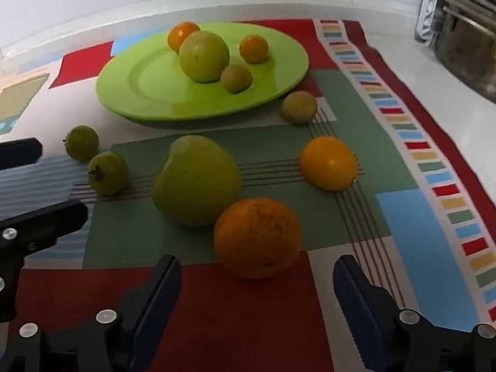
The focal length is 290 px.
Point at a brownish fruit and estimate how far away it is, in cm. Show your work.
Pixel: (299, 107)
Edges: (280, 107), (318, 107)
Size in the image = 318 - 280 = 38 px
Real size ≈ 3.0 cm
Distance = focal length × real size / size in the image = 290 × 3.0 / 38 = 22.9 cm
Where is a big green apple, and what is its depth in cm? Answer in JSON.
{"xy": [197, 186], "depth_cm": 13.8}
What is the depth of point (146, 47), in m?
0.310
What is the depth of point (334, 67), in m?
0.301
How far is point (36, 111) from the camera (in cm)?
26.1
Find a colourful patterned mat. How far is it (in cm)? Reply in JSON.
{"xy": [206, 350], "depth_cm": 11.9}
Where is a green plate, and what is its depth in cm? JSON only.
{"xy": [140, 84], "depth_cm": 26.7}
